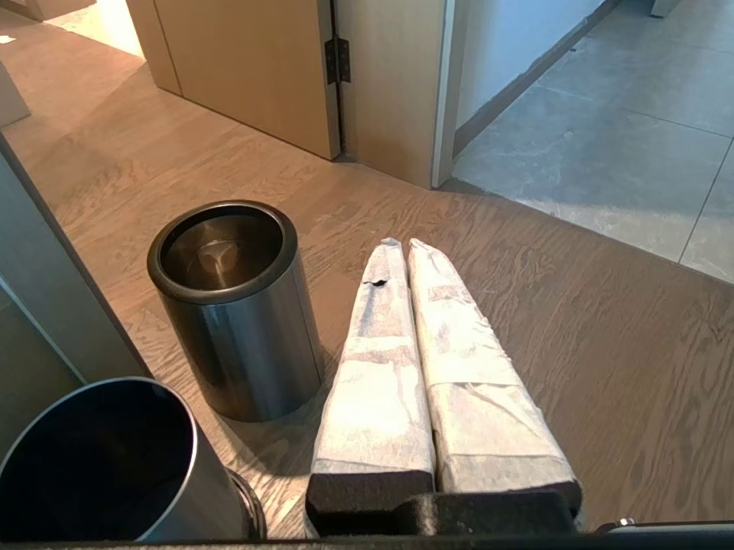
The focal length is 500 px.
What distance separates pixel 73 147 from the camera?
1.466 m

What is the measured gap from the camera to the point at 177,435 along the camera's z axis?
61.3 cm

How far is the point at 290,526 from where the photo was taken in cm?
73.0

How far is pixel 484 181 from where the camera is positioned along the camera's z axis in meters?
1.304

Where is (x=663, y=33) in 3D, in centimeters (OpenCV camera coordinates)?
(116.7, -95.4, 196.2)

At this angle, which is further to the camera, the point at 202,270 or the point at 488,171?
the point at 488,171

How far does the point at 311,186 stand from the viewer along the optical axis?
1.302 metres

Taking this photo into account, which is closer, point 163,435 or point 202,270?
point 163,435

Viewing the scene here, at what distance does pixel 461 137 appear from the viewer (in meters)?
1.385

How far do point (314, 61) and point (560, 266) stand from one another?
0.747 meters

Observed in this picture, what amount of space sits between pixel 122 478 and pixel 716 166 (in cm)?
154.7

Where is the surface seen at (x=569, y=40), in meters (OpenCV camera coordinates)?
(0.741, -0.862, 1.827)

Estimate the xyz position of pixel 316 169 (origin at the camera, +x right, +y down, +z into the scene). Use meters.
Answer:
(-0.139, -0.285, 1.356)

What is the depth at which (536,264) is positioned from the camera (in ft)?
3.585

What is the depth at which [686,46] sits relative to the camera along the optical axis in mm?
1870

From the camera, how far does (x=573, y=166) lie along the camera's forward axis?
4.415 ft

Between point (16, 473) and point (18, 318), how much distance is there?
15.6cm

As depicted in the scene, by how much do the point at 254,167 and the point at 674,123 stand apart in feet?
4.101

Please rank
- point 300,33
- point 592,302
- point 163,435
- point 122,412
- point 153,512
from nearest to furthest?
point 122,412, point 163,435, point 153,512, point 592,302, point 300,33

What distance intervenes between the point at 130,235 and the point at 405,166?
0.699 metres

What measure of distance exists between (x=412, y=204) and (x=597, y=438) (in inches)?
26.55

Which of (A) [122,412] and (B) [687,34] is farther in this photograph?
(B) [687,34]

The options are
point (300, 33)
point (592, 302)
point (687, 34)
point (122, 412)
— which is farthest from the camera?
point (687, 34)
